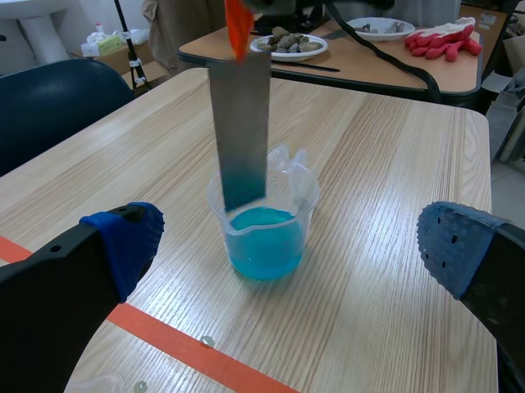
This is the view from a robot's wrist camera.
The true width of the strip located at [239, 130] is 37 mm.
The scene depth at the strip located at [239, 130] is 225 mm.
